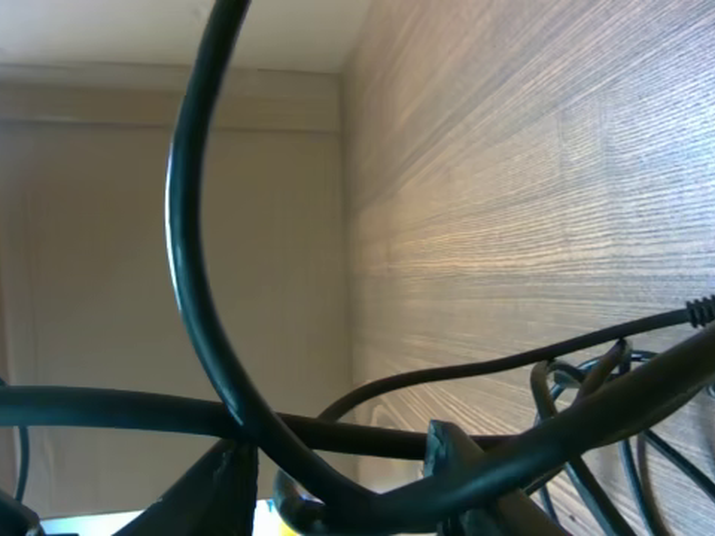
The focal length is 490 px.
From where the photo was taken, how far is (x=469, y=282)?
1.409 ft

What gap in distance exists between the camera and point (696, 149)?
0.214 m

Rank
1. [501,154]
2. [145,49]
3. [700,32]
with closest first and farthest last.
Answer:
[700,32], [501,154], [145,49]

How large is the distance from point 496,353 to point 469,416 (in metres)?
0.085

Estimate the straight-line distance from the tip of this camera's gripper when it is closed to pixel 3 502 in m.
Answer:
0.166

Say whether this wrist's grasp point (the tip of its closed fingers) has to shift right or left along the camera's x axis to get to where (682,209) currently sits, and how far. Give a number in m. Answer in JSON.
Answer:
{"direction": "right", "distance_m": 0.151}

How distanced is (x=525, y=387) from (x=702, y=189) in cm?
18.8

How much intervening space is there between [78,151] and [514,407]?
811 mm

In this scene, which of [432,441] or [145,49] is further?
[145,49]

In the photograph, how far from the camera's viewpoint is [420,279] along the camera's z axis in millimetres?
543

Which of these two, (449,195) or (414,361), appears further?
(414,361)

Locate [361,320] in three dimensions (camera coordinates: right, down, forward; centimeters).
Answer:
(0.6, 9.0, 82.8)

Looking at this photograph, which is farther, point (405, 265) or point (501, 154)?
point (405, 265)

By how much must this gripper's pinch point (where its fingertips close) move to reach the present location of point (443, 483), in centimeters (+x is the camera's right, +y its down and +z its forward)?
(1.5, -0.2, -2.2)

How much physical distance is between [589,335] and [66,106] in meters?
0.886

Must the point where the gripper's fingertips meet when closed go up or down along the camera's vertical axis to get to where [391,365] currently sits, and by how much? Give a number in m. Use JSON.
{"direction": "down", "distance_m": 0.101}

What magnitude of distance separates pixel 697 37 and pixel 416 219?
0.353 metres

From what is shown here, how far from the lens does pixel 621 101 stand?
25.3 centimetres

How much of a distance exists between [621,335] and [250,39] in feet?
2.309

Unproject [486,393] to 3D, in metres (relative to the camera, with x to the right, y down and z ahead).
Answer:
(0.108, 0.106, 0.408)

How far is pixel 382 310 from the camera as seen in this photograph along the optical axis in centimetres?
70.3

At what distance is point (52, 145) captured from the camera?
81.1cm

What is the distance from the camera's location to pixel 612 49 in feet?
0.844

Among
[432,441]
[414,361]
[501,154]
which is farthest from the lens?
[414,361]

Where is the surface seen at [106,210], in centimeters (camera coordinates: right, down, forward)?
(-43.7, -10.0, 82.9)

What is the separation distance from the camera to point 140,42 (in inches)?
29.01

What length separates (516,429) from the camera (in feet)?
1.204
